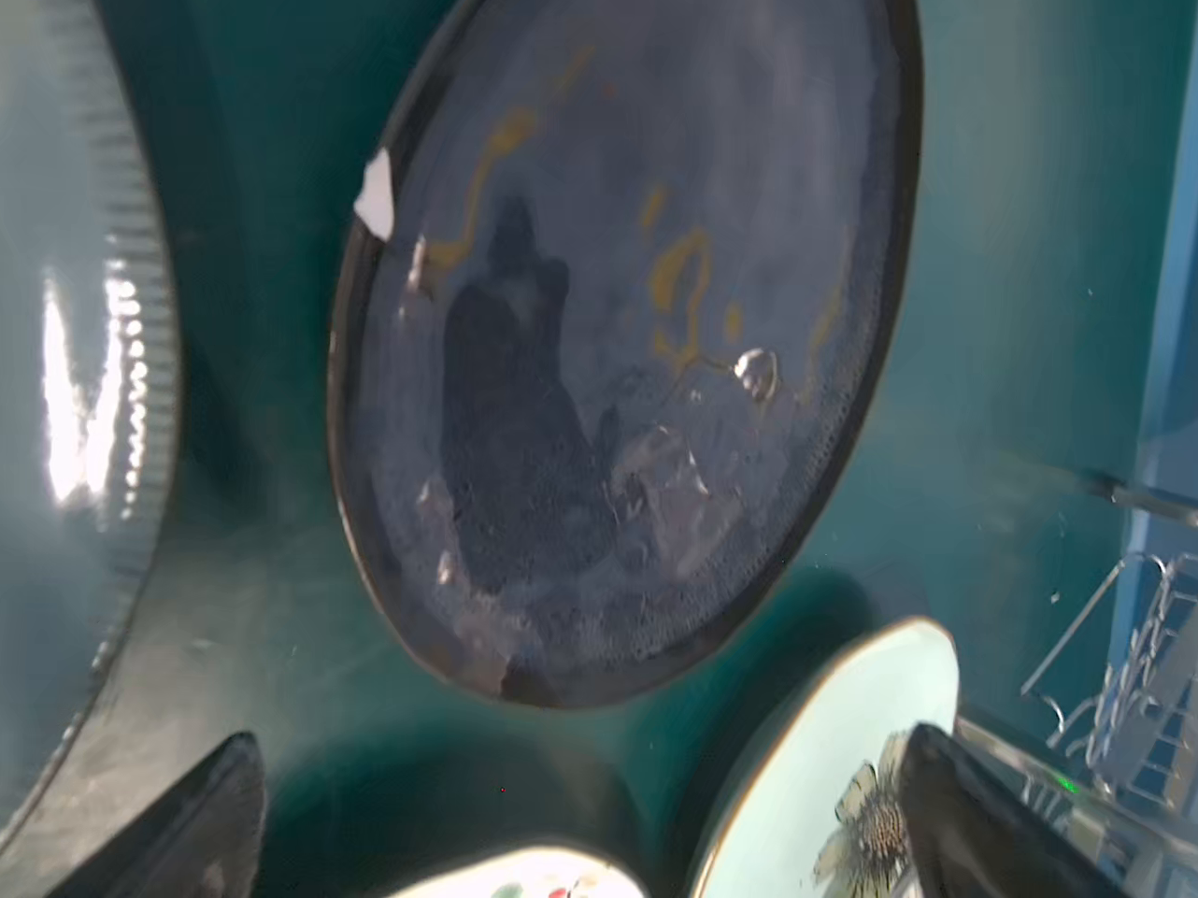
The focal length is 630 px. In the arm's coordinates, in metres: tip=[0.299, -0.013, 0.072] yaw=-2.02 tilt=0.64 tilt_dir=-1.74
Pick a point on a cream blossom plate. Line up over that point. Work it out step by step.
Cream blossom plate: pixel (810, 825)
Spot straight below the gripper: (429, 588)
Gap right in the image ≈ 0.168 m
Gap up in the image ≈ -0.176 m
Image right, in the arm's axes = (cos(yaw), sin(yaw)) = (cos(-2.02), sin(-2.02)) = (-0.434, -0.901)
Image up, in the arm's axes = (-sin(yaw), cos(yaw)) = (0.901, -0.434)
Move = gap right · image right + gap up · image up = 0.168 · (-0.434, -0.901) + (-0.176) · (0.901, -0.434) = (-0.231, -0.075) m
Goal = tip + move = (0.299, -0.013) + (-0.231, -0.075) = (0.068, -0.088) m
Length of the move = √((-0.231)² + (-0.075)²) = 0.243 m
Already lined up (within 0.02 m)? 0.243 ≥ 0.02, so no
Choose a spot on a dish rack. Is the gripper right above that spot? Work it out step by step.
Dish rack: pixel (1140, 830)
Spot straight below the gripper: (429, 588)
Gap right in the image ≈ 0.254 m
Gap up in the image ≈ -0.152 m
Image right, in the arm's axes = (cos(yaw), sin(yaw)) = (cos(-2.02), sin(-2.02)) = (-0.434, -0.901)
Image up, in the arm's axes = (-sin(yaw), cos(yaw)) = (0.901, -0.434)
Move = gap right · image right + gap up · image up = 0.254 · (-0.434, -0.901) + (-0.152) · (0.901, -0.434) = (-0.247, -0.163) m
Goal = tip + move = (0.299, -0.013) + (-0.247, -0.163) = (0.052, -0.176) m
Length of the move = √((-0.247)² + (-0.163)²) = 0.296 m
Lined up (within 0.02 m)? 0.296 ≥ 0.02, so no
